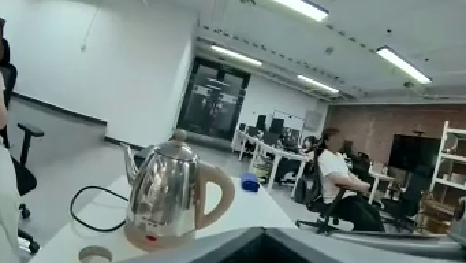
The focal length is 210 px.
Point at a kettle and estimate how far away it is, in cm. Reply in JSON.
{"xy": [166, 214], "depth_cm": 33.3}
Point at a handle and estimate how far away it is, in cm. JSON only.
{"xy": [208, 173], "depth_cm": 38.8}
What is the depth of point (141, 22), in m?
3.271
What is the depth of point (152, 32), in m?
3.346
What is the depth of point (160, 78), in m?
3.461
